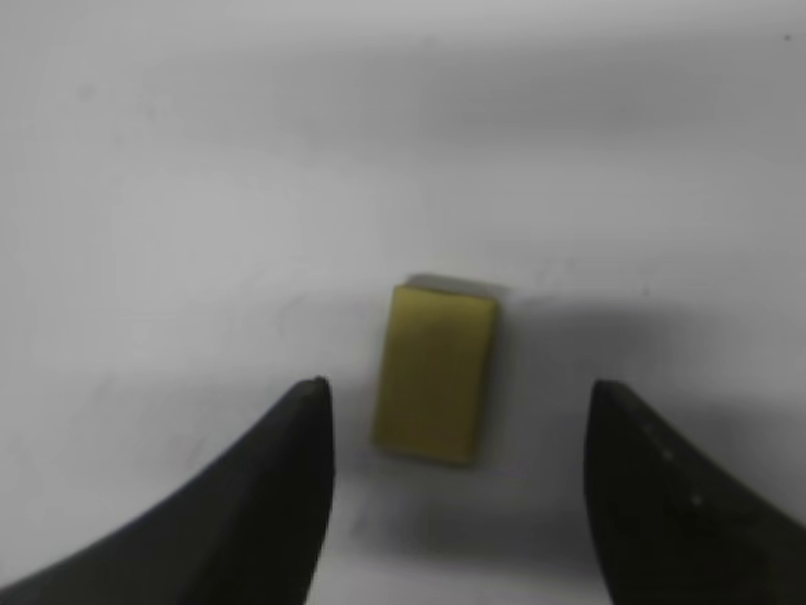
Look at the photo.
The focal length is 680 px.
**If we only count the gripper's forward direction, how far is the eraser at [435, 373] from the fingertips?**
Roughly 0.015m.

